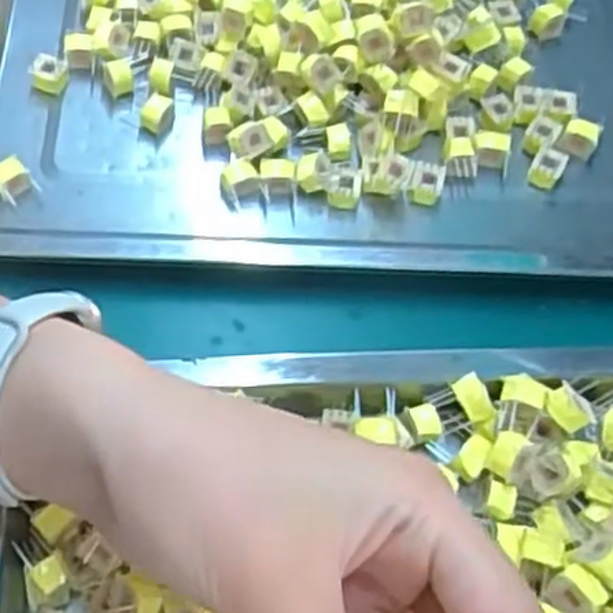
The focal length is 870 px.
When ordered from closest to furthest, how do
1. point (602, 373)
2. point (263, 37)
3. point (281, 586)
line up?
point (281, 586), point (602, 373), point (263, 37)

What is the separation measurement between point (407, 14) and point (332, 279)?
13.4cm

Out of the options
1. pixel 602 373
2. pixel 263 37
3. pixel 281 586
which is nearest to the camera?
pixel 281 586

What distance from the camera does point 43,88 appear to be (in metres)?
0.408

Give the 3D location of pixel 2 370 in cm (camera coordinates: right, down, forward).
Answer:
(-8.9, 1.9, 24.9)

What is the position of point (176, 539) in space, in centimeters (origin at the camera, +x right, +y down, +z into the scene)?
(-3.3, 5.7, 21.6)

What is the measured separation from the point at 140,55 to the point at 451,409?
0.730 ft

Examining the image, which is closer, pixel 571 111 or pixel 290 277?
pixel 290 277

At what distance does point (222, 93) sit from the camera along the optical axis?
416mm

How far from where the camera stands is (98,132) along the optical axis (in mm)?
405

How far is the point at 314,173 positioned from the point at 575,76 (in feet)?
0.482

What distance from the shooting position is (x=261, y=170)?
39.2 centimetres

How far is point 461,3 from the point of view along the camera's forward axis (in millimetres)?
444

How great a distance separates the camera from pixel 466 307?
399 mm

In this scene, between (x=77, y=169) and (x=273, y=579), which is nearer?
(x=273, y=579)

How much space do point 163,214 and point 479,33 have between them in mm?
179

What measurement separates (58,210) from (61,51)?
0.290 ft

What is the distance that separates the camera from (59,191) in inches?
15.25

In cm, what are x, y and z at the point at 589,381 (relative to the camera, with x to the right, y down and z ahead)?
(11.0, 2.9, 35.7)

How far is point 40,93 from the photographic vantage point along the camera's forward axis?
41.0 cm

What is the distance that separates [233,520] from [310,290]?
0.610 ft

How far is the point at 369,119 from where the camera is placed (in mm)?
412
